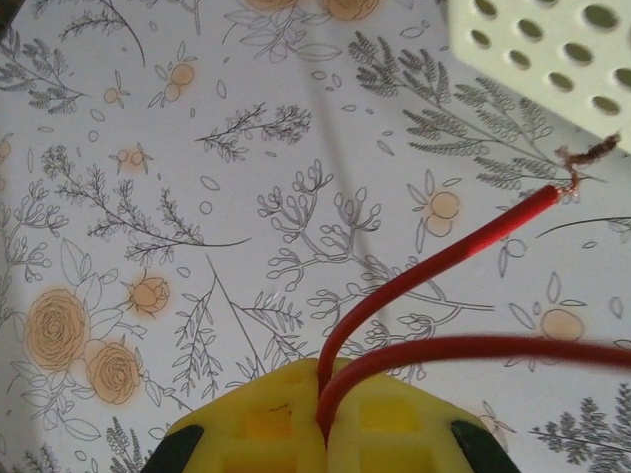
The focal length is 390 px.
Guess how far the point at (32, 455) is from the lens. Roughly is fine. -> Roughly 18 centimeters from the viewpoint.
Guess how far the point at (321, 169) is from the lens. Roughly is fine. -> Roughly 16 centimeters from the viewpoint.
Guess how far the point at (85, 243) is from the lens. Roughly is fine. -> Roughly 19 centimeters from the viewpoint.
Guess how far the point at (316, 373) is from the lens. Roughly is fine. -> Roughly 8 centimeters from the viewpoint.
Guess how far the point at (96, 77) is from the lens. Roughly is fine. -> Roughly 21 centimeters from the viewpoint.
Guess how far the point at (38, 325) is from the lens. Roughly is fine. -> Roughly 19 centimeters from the viewpoint.
